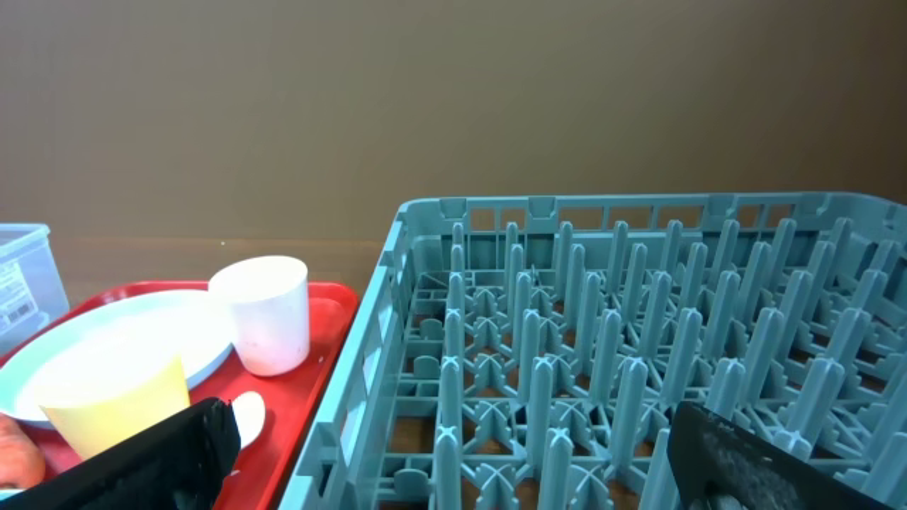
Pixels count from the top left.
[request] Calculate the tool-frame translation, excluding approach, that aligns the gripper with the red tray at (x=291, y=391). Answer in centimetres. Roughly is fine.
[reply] Left: 13 cm; down: 18 cm.
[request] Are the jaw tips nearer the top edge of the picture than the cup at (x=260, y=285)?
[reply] No.
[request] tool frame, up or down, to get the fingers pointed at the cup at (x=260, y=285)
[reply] Down.
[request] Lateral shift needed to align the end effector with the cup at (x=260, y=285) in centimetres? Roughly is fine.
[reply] Left: 16 cm.
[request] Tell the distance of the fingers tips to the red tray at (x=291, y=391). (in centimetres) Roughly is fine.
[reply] 31 cm.
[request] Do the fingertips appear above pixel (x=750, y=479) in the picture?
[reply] Yes.
